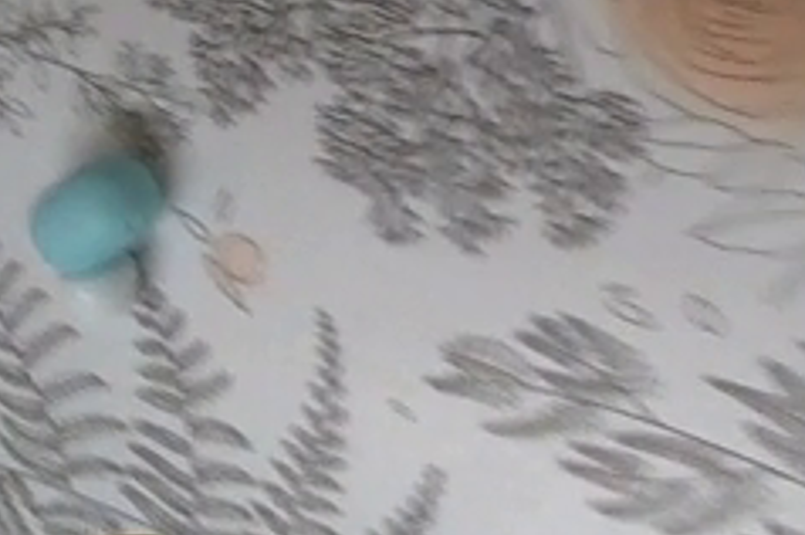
- Edge to edge, how wide is the tiny teal earbud near [96, 215]?
- 2.0 centimeters.
- For this image, determine the depth of the tiny teal earbud near [96, 215].
- 19.6 centimeters.
